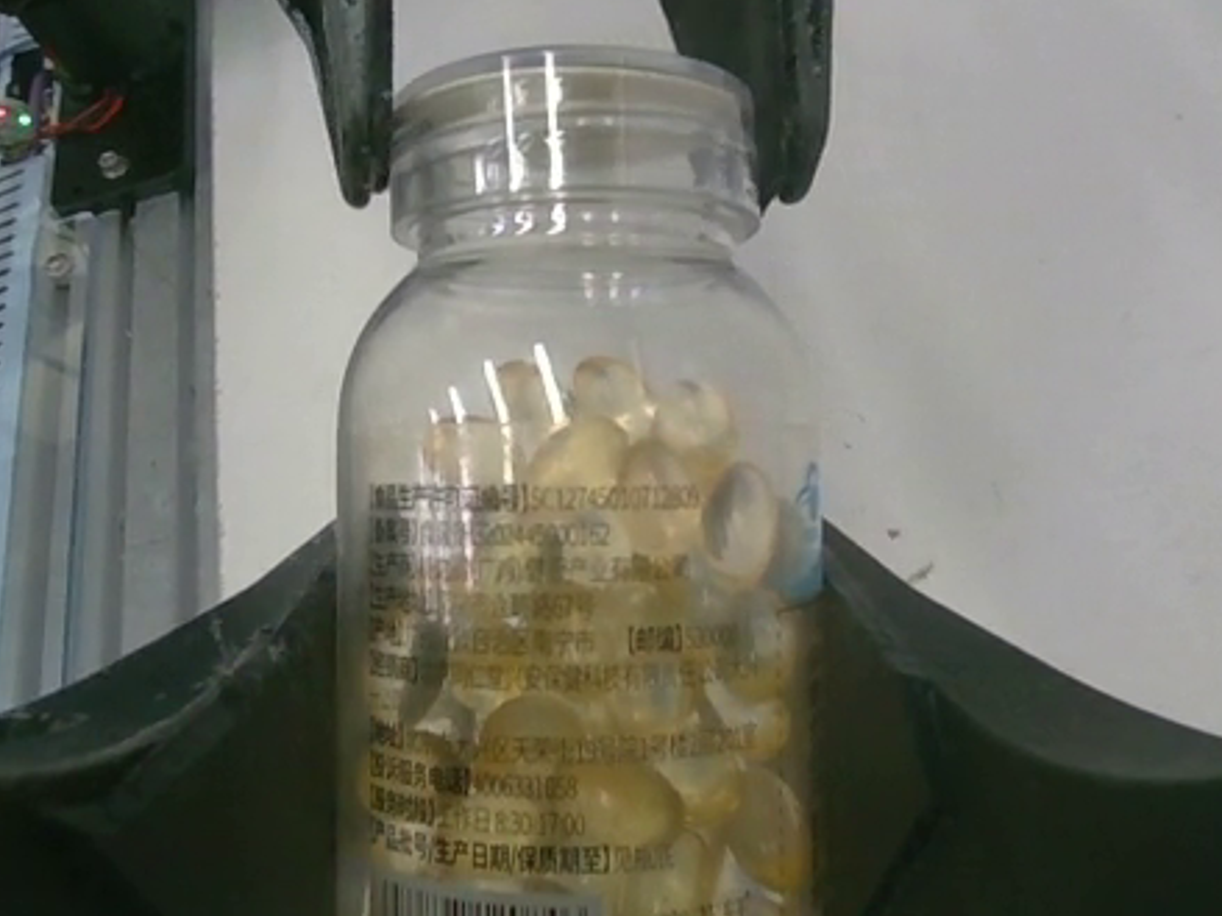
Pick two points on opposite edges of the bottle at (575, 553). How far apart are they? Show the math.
Physical size ≈ 4.7 cm
Opposite edges: (338, 555), (819, 551)
Apparent size = √((819 − 338)² + (555 − 551)²) = 481 px
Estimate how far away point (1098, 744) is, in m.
0.07
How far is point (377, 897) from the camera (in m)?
0.10
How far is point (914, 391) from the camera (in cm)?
37.7
